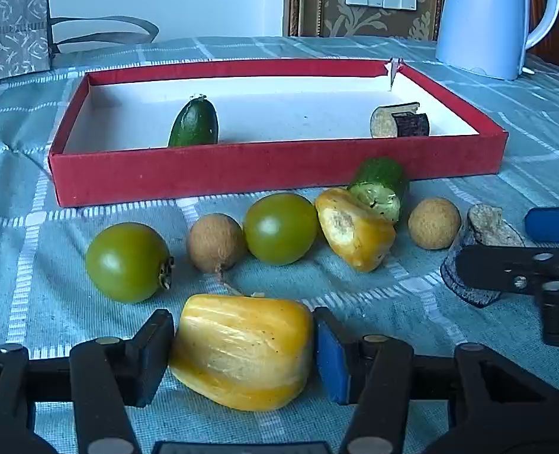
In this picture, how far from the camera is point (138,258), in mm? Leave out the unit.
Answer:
169
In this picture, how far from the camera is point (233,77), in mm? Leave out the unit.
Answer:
401
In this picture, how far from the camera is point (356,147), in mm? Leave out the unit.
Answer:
259
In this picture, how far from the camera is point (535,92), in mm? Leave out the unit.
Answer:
577
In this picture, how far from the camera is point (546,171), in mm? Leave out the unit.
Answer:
333
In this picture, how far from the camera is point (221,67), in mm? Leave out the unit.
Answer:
397
